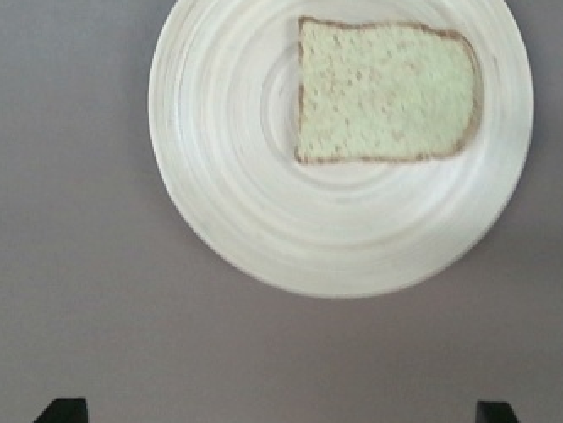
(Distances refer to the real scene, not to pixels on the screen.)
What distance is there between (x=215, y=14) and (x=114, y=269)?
244 mm

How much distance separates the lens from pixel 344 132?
0.521m

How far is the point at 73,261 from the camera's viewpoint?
1.963 feet

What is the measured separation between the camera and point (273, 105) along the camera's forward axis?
1.768ft

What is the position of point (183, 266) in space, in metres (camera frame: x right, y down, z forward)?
(-0.086, 0.048, 0.592)

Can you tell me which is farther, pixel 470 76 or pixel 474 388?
pixel 474 388

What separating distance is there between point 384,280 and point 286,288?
8.4 centimetres

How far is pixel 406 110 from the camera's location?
50.9 centimetres

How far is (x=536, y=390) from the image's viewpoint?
586mm

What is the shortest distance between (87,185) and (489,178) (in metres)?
0.342

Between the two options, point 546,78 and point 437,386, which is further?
point 437,386

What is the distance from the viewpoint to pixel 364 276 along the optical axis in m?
0.557

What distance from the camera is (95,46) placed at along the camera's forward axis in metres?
0.556

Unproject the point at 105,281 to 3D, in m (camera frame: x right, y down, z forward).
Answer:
(-0.157, 0.062, 0.600)

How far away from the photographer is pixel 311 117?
52.2cm

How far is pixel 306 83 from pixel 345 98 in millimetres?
33

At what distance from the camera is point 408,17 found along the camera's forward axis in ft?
1.649

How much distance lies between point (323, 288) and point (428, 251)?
9.5 centimetres

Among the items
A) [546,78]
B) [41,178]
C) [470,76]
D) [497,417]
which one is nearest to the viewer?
[497,417]

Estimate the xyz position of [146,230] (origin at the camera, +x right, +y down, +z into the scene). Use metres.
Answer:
(-0.118, 0.017, 0.588)

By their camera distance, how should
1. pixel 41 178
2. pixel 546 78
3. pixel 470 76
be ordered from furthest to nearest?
pixel 41 178, pixel 546 78, pixel 470 76

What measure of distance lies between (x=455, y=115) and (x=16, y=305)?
423 mm

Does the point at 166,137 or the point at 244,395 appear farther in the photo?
the point at 244,395
